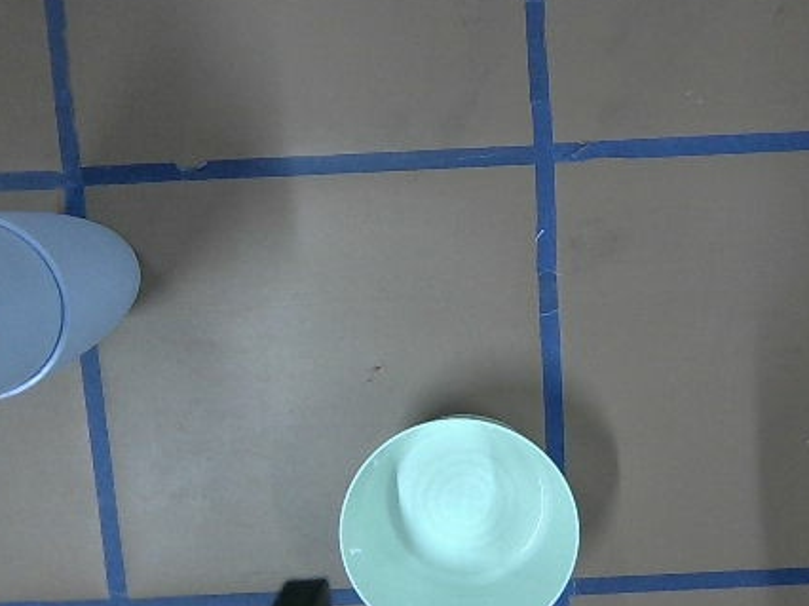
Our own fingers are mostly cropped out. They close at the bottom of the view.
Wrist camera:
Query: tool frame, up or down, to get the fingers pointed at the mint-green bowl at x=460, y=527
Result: Shift down.
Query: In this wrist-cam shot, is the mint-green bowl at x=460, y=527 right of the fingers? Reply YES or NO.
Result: NO
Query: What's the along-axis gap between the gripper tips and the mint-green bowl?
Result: The mint-green bowl: 312 mm.
